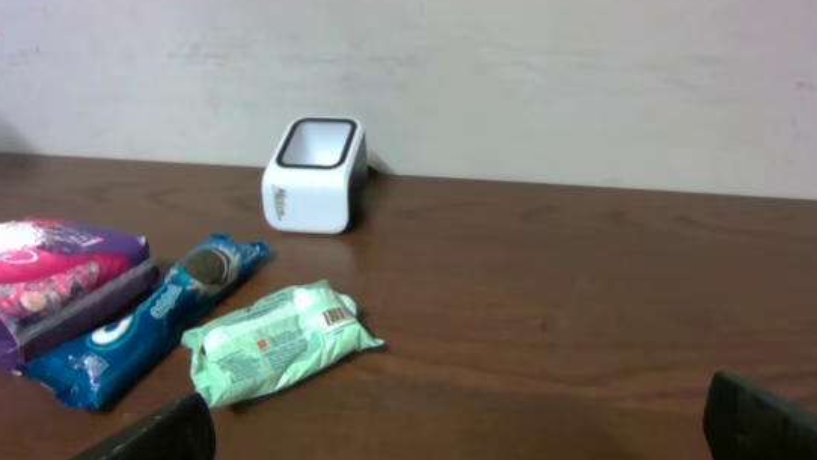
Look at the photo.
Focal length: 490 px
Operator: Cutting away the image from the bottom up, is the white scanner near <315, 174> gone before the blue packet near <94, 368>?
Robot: no
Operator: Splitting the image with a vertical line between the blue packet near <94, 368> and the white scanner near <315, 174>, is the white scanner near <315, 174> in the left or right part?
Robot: right
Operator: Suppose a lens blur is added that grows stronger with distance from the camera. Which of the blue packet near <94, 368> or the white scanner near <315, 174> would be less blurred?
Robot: the blue packet
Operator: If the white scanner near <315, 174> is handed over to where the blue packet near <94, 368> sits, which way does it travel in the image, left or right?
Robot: left
